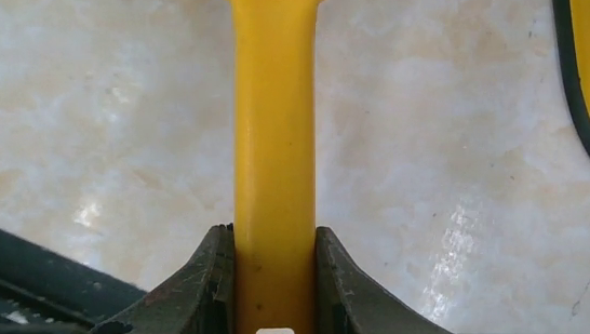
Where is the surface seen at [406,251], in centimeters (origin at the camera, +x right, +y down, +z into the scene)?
(6.4, 4.9, 27.0)

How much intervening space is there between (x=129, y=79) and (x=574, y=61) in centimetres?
25.9

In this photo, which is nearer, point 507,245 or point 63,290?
point 507,245

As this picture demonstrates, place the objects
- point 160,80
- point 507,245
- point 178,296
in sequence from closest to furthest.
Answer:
point 178,296 < point 507,245 < point 160,80

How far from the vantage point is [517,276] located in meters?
0.26

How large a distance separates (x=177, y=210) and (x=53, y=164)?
3.45 inches

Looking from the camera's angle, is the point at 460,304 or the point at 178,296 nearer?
the point at 178,296

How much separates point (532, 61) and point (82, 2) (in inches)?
10.81

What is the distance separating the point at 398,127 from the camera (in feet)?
0.89

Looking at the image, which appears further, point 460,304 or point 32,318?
point 32,318

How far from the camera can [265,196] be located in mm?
123

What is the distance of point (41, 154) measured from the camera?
29.7 centimetres

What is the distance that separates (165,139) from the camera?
11.33 inches

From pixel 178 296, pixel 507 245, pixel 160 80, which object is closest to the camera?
pixel 178 296

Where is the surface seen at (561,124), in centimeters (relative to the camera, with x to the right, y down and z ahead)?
(14.9, -2.4, 26.2)

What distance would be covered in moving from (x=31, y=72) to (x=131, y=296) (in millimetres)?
157

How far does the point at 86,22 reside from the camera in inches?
11.59

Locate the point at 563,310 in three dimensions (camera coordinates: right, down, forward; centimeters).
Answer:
(15.0, 8.0, 26.0)

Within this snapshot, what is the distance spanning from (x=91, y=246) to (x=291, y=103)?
0.22m

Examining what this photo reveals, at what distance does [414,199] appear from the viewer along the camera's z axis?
27.0cm

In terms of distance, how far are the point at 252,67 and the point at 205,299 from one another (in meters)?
0.07

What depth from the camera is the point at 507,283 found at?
0.866 feet

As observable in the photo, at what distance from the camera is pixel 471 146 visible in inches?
10.52
